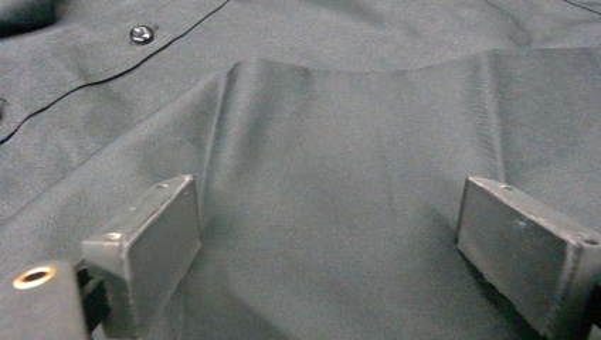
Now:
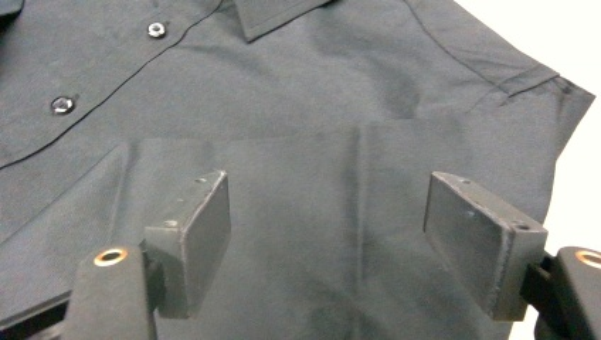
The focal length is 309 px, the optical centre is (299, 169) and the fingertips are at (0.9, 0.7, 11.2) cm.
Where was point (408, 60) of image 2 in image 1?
[518, 1]
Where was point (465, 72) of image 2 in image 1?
[583, 12]
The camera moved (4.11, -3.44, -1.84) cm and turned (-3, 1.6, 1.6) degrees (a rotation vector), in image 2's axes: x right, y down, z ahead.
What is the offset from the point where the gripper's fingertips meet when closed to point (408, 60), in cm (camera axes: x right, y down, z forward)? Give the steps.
In image 1: (518, 1)
Lens distortion: small
Without the rotation = (518, 1) rotated by (3, -1.6, -1.6) degrees = (507, -23)
Disparity in x = 507 - 408 = 99 px
Pixels from centre = 507 - 299 = 208 px
Depth = (focal length * move right - pixels from centre * move ahead) / disparity = (309 * 4.11 - 208 * (-1.84)) / 99 = (1269.99 - (-382.72)) / 99 = 1652.71 / 99 = 16.7 cm
Right of the camera = (x - centre x) * depth / focal length = (408 - 299) * 16.7 / 309 = 5.9 cm
Down from the camera = (y - centre y) * depth / focal length = (60 - 169) * 16.7 / 309 = -5.9 cm
Offset = (right, down, depth) - fingertips = (5.9, -5.9, 16.7) - (0.9, 0.7, 11.2) = (5.0, -6.6, 5.5) cm
Between the fingers? no
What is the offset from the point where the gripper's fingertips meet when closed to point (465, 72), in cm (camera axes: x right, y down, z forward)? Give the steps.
In image 1: (583, 12)
Lens distortion: small
Without the rotation = (583, 12) rotated by (3, -1.6, -1.6) degrees = (571, -13)
Disparity in x = 571 - 465 = 106 px
Pixels from centre = 571 - 299 = 272 px
Depth = (focal length * move right - pixels from centre * move ahead) / disparity = (309 * 4.11 - 272 * (-1.84)) / 106 = (1269.99 - (-500.48)) / 106 = 1770.47 / 106 = 16.7 cm
Right of the camera = (x - centre x) * depth / focal length = (465 - 299) * 16.7 / 309 = 9.0 cm
Down from the camera = (y - centre y) * depth / focal length = (72 - 169) * 16.7 / 309 = -5.2 cm
Offset = (right, down, depth) - fingertips = (9.0, -5.2, 16.7) - (0.9, 0.7, 11.2) = (8.1, -5.9, 5.5) cm
Between the fingers? no
